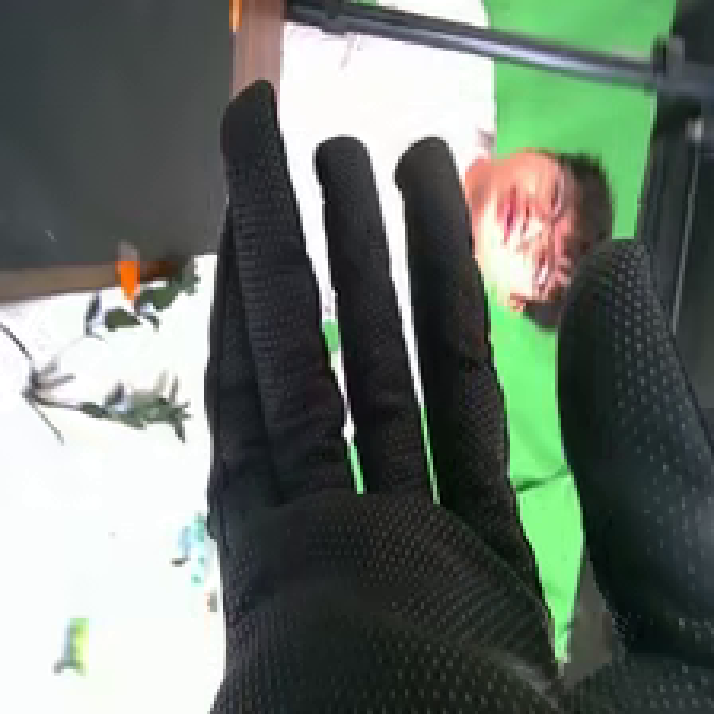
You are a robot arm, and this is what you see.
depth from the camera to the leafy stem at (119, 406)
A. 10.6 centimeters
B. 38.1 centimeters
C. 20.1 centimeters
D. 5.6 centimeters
C.
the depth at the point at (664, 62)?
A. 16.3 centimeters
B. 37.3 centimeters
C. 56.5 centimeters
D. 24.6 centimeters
B.
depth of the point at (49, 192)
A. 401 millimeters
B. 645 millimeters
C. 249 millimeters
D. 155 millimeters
D.
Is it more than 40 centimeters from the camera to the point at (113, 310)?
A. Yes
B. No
B.
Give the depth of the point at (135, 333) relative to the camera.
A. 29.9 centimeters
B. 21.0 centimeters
B.
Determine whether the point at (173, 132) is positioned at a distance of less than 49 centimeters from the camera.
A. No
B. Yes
B.
